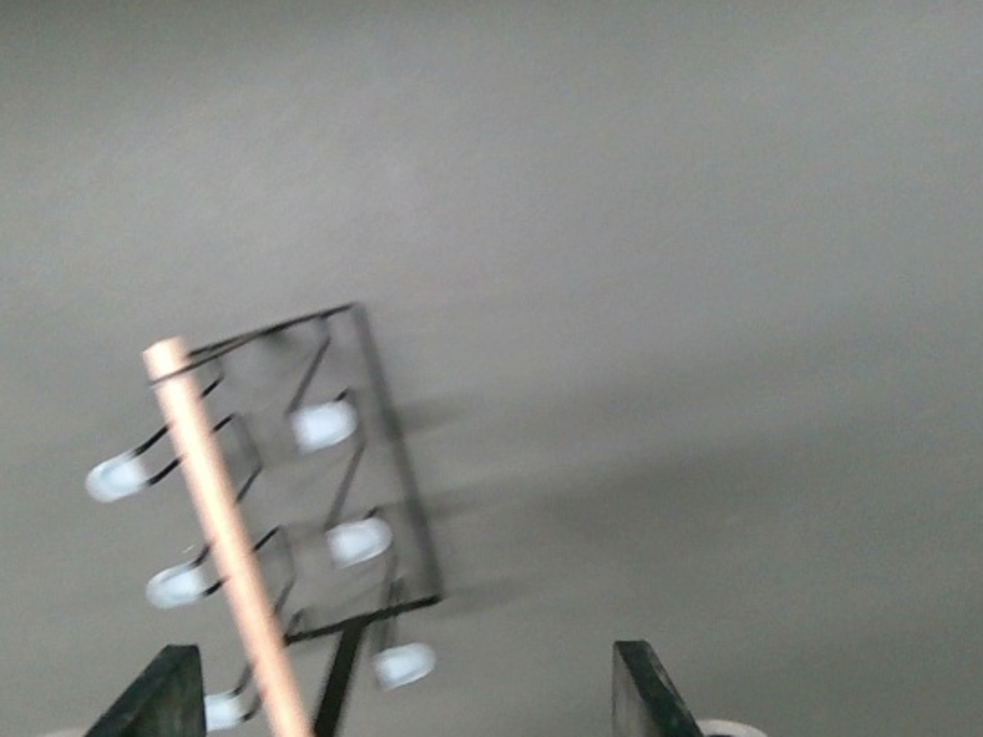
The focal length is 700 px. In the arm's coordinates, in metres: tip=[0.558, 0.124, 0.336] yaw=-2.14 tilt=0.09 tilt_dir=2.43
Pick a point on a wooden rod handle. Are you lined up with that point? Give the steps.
Wooden rod handle: pixel (238, 571)
Spot straight below the gripper: (446, 427)
Offset right in the picture ≈ -0.094 m
Offset up in the picture ≈ -0.034 m
Picture right, in the arm's axes = (cos(yaw), sin(yaw)) = (cos(-2.14), sin(-2.14)) = (-0.539, -0.842)
Picture up, in the arm's axes = (-sin(yaw), cos(yaw)) = (0.842, -0.539)
Move = offset right × picture right + offset up × picture up = -0.094 × (-0.539, -0.842) + (-0.034) × (0.842, -0.539) = (0.022, 0.097) m
Goal = tip + move = (0.558, 0.124) + (0.022, 0.097) = (0.580, 0.221) m
Length of the move = √(0.022² + 0.097²) = 0.099 m
Lined up (within 0.02 m)? 0.099 ≥ 0.02, so no
